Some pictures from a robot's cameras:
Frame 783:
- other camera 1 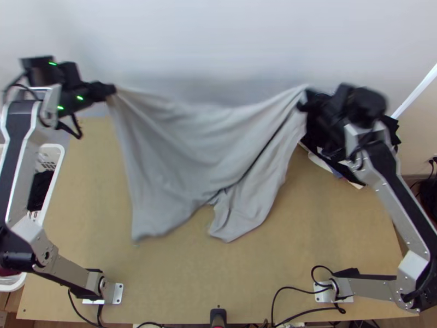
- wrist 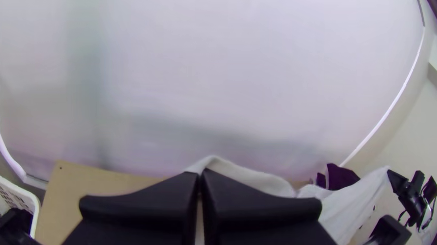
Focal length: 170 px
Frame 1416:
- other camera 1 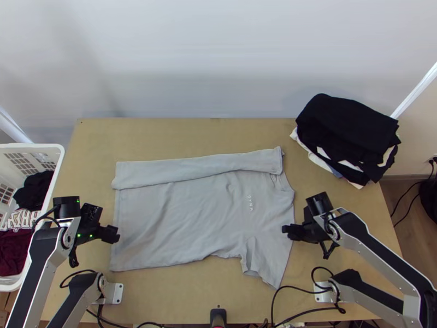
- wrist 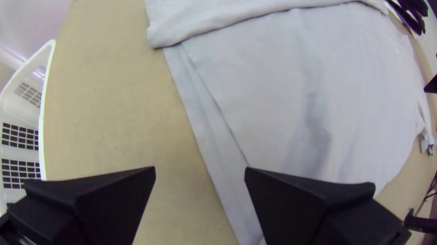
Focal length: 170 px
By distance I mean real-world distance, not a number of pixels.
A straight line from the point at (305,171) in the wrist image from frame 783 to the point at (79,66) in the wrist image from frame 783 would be 100.1 cm long.
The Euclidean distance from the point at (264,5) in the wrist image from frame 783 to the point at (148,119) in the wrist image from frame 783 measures 39.4 cm.
